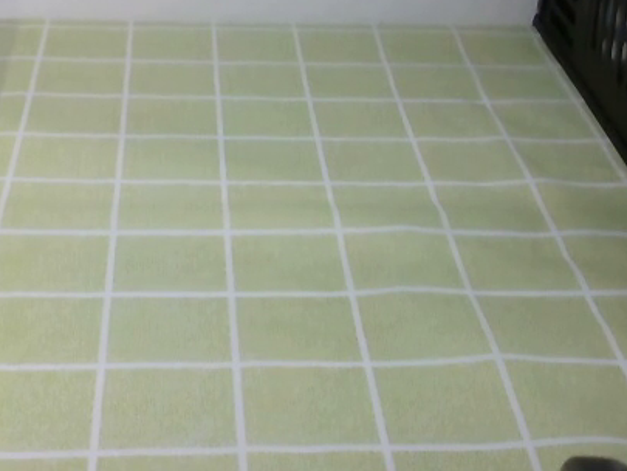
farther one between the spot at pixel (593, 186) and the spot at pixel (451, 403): The spot at pixel (593, 186).
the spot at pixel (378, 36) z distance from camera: 59.8cm.
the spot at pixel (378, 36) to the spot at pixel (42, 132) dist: 22.6cm.
